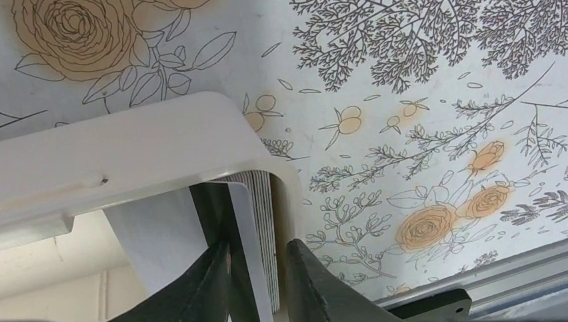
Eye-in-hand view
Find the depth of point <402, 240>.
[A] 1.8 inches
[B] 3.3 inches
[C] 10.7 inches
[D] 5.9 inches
C

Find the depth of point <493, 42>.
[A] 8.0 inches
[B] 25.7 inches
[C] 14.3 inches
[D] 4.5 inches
A

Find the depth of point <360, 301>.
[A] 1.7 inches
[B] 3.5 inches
B

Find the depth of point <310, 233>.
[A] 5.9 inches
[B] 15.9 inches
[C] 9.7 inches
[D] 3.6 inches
C

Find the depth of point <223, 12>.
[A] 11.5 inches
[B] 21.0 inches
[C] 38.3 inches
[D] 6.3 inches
D

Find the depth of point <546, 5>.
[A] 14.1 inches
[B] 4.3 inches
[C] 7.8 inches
C

